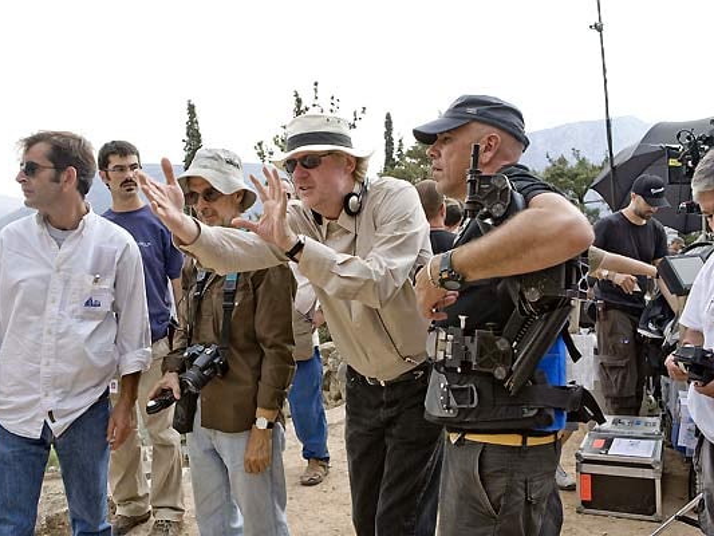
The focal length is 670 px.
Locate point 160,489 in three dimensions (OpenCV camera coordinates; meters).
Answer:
(-1.24, 1.39, 4.21)

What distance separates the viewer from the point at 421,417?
280 cm

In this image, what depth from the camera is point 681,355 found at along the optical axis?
2.57m

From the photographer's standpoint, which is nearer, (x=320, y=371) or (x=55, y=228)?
(x=55, y=228)

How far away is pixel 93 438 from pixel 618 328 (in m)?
4.17

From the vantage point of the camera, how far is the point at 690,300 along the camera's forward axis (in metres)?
2.94

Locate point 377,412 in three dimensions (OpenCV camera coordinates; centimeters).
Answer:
(9, 62, 286)

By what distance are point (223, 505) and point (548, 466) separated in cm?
169

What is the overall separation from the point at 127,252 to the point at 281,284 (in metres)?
0.78

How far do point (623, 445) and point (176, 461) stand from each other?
301 centimetres

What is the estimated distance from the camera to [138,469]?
14.4 ft

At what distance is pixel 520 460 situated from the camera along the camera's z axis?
80.1 inches

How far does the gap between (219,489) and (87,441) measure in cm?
63

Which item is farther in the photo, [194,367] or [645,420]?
[645,420]

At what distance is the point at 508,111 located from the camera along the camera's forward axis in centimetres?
220

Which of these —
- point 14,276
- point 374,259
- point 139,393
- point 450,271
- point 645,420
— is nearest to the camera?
point 450,271

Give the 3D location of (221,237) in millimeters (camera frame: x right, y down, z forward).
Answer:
(-531, -119, 2627)

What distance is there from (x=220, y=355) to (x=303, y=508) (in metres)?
2.32

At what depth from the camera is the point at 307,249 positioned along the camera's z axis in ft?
7.63

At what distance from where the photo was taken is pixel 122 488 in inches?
172

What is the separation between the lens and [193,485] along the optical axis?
3157mm

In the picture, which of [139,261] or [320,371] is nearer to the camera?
[139,261]

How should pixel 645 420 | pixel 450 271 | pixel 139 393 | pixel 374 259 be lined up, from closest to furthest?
pixel 450 271 < pixel 374 259 < pixel 139 393 < pixel 645 420
